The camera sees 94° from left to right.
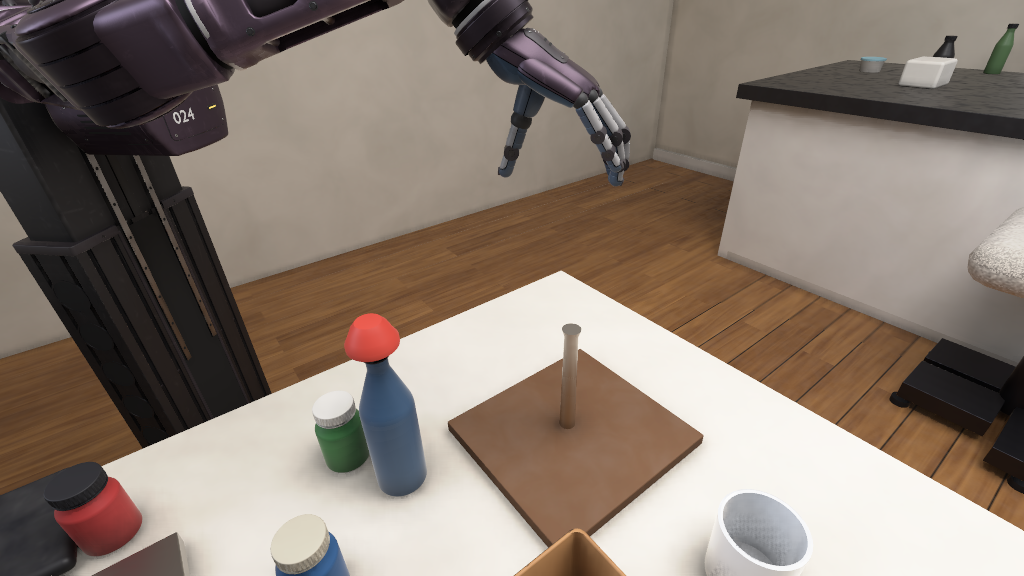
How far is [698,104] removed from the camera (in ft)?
11.839

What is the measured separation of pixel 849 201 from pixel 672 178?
1.720 m

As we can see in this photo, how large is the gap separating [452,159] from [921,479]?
2693 mm

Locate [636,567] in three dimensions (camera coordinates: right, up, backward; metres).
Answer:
(0.123, -0.277, -0.478)

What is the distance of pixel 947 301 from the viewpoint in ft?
6.054

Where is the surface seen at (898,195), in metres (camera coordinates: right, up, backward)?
(1.490, 0.357, -1.856)

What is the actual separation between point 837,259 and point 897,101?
0.660 m

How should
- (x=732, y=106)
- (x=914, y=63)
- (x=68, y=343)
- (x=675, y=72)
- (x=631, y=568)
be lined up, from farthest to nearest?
(x=675, y=72) > (x=732, y=106) > (x=68, y=343) > (x=914, y=63) > (x=631, y=568)

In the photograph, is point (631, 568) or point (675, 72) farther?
point (675, 72)

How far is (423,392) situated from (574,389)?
0.773ft

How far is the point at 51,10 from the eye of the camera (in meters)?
0.322

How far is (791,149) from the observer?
2.109m

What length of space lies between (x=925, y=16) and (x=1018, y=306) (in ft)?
5.521

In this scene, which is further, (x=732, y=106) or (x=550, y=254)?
(x=732, y=106)

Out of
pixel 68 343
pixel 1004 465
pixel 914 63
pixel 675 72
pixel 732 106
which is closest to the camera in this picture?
pixel 1004 465

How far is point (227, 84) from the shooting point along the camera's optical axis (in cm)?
208.5

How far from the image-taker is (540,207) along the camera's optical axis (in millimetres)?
3226

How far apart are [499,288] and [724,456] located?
1814 millimetres

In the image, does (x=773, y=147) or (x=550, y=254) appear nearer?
(x=773, y=147)

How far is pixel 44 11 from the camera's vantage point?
1.061ft

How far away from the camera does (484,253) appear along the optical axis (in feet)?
8.797

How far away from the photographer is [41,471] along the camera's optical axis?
150.7 cm

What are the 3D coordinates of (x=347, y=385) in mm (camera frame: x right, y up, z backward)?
(-243, -144, -712)
